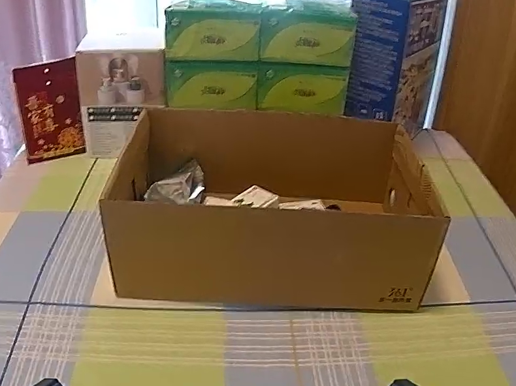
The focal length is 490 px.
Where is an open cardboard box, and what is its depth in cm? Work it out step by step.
Position in the image: (276, 258)
Edge pixels: (99, 200), (449, 222)
Span in pixels = √((449 − 99)² + (222 − 200)²) = 351 px
Real span ≈ 32.0 cm
Distance from the camera = focal length × real span / span in pixels = 490 × 32.0 / 351 = 44.7 cm
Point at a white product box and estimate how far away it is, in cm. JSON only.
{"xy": [119, 92], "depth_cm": 65.3}
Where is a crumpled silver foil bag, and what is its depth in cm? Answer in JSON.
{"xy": [178, 186], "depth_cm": 58.2}
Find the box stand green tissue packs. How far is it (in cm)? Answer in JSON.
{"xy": [268, 52], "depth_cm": 62.0}
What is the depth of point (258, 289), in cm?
49.0
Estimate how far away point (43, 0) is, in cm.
128.6
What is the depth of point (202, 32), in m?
0.598
